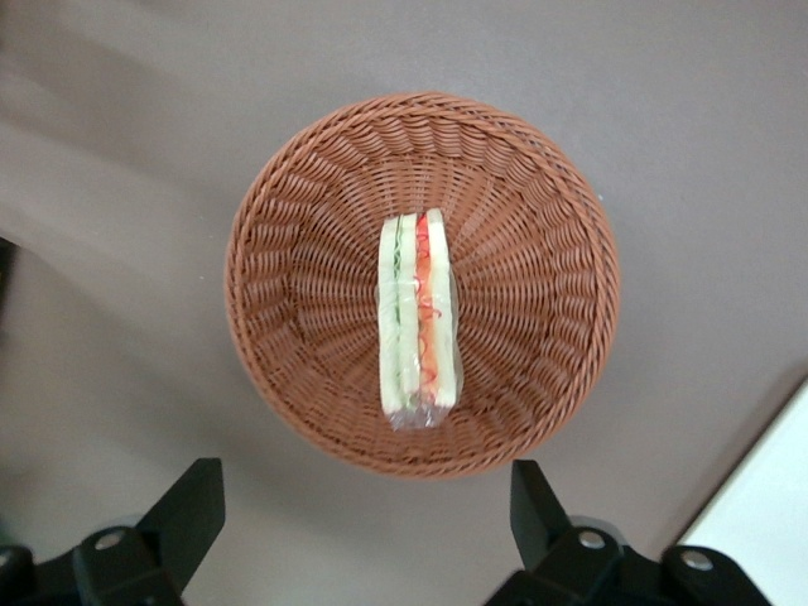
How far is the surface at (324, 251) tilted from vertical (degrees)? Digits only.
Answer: 86
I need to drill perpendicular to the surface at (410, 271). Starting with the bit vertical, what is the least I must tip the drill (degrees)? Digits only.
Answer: 41
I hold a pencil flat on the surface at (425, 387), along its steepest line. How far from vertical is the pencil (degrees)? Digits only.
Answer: 59
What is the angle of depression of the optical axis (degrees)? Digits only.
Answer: 74
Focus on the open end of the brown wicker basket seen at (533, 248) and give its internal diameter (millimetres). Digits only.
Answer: 274
